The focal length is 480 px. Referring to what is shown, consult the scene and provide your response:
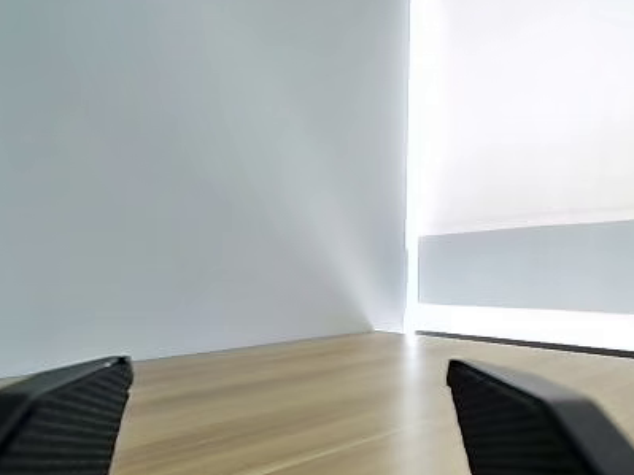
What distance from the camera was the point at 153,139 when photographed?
73.0 cm

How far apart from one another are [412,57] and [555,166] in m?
0.368

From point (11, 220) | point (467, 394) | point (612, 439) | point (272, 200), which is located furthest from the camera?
point (272, 200)

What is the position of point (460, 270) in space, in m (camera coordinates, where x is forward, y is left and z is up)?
(1.003, -0.289, -0.071)

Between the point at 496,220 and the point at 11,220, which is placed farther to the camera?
the point at 496,220

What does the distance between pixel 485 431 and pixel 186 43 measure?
2.590 ft

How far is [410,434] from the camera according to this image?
41.1cm

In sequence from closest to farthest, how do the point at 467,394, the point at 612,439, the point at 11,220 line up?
the point at 612,439 → the point at 467,394 → the point at 11,220

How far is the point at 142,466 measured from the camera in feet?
1.084

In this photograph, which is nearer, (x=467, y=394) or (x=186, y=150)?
(x=467, y=394)

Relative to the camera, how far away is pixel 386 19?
1.028m

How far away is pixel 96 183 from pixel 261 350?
0.352m

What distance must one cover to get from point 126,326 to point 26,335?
134 millimetres

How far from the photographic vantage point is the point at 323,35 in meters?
0.930

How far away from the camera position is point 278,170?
2.836ft

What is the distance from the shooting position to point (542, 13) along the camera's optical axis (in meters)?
0.933

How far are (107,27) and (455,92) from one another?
64.9cm

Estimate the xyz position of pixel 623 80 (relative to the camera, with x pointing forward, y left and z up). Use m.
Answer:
(0.845, -0.479, 0.240)

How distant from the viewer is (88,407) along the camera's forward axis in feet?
0.243

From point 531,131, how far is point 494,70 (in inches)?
5.45

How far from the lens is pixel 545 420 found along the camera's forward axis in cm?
6.4

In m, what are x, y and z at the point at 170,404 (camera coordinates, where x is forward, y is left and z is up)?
(0.471, 0.152, -0.173)

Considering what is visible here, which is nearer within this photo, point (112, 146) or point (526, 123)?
point (112, 146)
